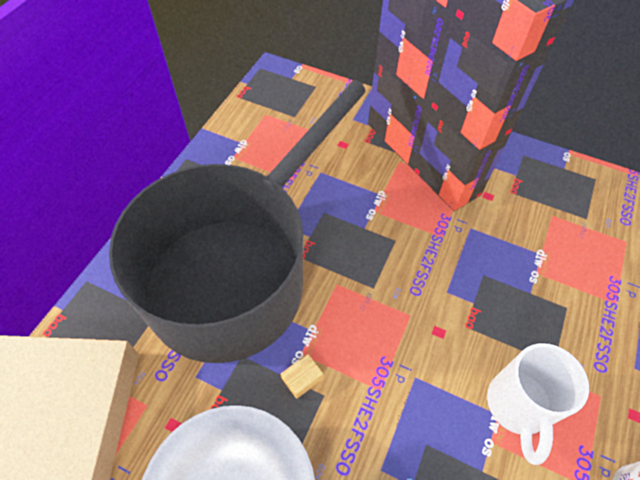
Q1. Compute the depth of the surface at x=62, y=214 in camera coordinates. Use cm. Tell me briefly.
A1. It's roughly 89.8 cm from the lens.

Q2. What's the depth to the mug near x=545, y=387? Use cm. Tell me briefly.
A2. I'd say 53.9 cm.

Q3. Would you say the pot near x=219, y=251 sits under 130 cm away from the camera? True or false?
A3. true

